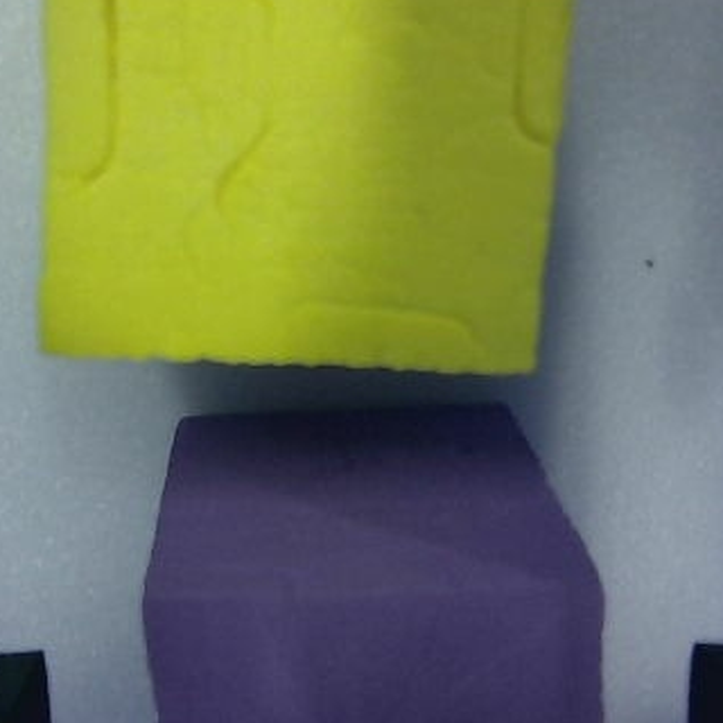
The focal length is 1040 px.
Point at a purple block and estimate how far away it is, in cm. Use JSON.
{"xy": [376, 613], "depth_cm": 13.9}
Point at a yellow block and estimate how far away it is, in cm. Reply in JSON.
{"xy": [308, 82], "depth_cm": 12.8}
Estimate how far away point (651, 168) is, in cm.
17.4
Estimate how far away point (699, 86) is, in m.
0.170
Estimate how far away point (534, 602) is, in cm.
13.9
